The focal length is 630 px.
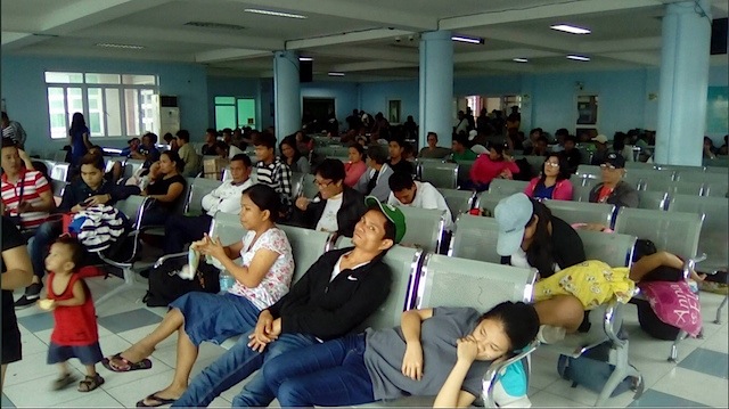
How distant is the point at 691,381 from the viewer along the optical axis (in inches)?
119

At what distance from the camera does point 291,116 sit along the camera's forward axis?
499 inches

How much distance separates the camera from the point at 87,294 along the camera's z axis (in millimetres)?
3156

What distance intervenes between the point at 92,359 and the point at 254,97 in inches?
763

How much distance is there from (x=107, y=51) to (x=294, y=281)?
1279cm

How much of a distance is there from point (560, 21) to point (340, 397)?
8.04m

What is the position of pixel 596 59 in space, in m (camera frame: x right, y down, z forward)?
(5.56, -3.47, 15.11)

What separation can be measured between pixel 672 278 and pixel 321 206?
2.19 meters

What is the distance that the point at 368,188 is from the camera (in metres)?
5.61

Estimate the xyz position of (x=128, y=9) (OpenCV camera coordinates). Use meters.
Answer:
(-2.80, -2.31, 7.48)

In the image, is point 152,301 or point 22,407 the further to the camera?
point 152,301

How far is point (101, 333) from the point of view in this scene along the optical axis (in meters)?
3.94

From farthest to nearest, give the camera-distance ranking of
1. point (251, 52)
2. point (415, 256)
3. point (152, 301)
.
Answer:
point (251, 52), point (152, 301), point (415, 256)

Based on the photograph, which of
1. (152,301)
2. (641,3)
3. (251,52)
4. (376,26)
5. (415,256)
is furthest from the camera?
(251,52)

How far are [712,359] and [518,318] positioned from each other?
0.64 metres

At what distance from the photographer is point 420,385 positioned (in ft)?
7.42

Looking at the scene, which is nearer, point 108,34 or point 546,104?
point 108,34

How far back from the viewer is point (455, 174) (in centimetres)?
643

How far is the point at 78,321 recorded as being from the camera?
3104mm

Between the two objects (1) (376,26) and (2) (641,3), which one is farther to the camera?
(1) (376,26)

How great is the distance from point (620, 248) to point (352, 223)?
1469mm

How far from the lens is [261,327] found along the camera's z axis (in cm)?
261

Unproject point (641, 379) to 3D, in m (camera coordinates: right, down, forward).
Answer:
(1.32, 0.83, 3.00)
